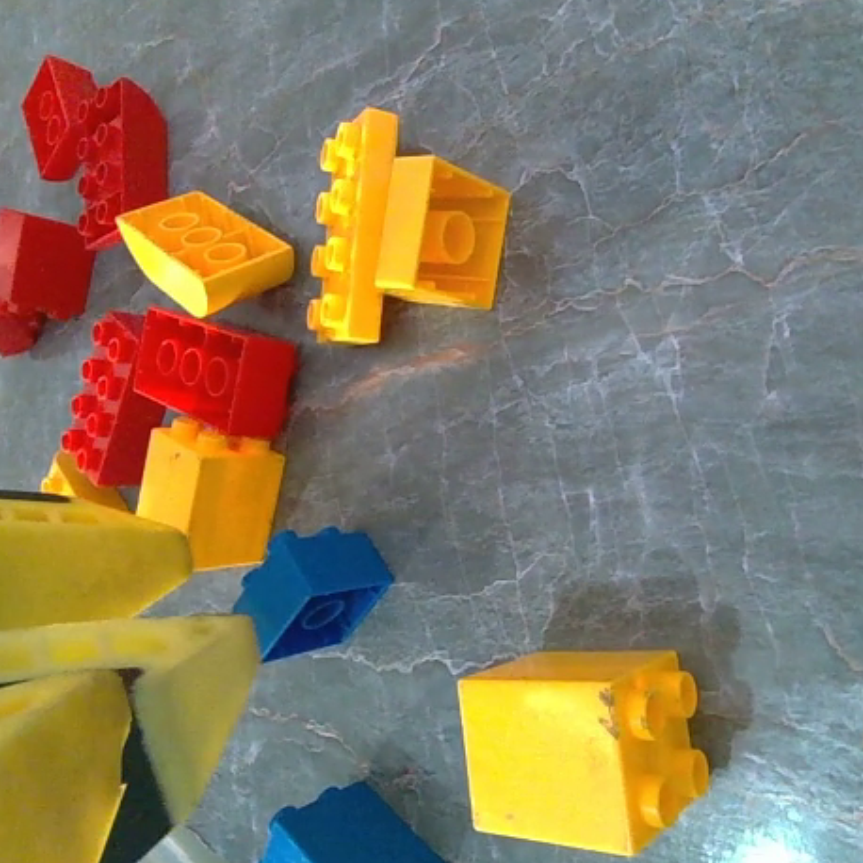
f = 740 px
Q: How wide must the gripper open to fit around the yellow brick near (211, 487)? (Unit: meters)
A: Roughly 0.043 meters
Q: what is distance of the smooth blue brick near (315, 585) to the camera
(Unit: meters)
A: Roughly 0.195 meters
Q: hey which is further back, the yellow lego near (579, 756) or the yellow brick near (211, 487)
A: The yellow brick
